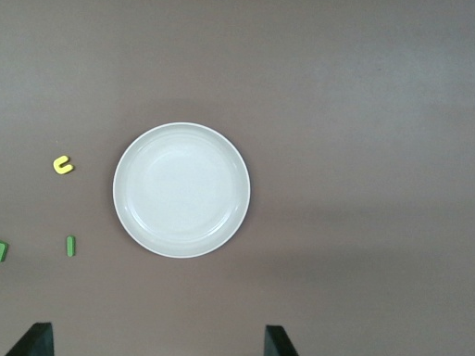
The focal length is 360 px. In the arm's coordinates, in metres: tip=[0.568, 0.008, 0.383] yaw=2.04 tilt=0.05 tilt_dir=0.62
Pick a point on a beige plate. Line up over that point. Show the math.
Beige plate: pixel (182, 191)
Spot straight below the gripper: (174, 200)
Error right in the picture ≈ 0.014 m
Error up in the picture ≈ 0.014 m
Picture right, in the arm's axes = (cos(yaw), sin(yaw)) = (cos(2.04), sin(2.04)) = (-0.452, 0.892)
Picture up, in the arm's axes = (-sin(yaw), cos(yaw)) = (-0.892, -0.452)
Move = error right · picture right + error up · picture up = 0.014 · (-0.452, 0.892) + 0.014 · (-0.892, -0.452) = (-0.019, 0.006) m
Goal = tip + move = (0.568, 0.008) + (-0.019, 0.006) = (0.549, 0.014) m
Distance to move = √((-0.019)² + 0.006²) = 0.01992 m
Lined up already (within 0.02 m)? 0.01992 < 0.02, so yes
